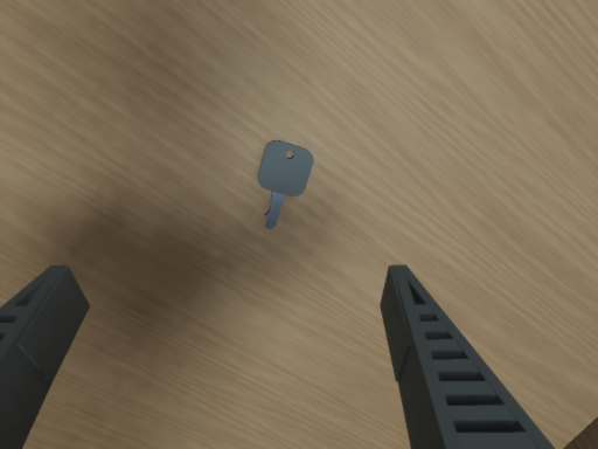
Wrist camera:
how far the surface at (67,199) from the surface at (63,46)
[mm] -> 70 millimetres
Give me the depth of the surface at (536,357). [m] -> 0.261 metres
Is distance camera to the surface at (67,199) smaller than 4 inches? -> no
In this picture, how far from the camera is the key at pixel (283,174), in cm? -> 19.7 centimetres
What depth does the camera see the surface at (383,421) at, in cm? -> 26.4 centimetres
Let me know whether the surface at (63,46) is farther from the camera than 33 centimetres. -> no
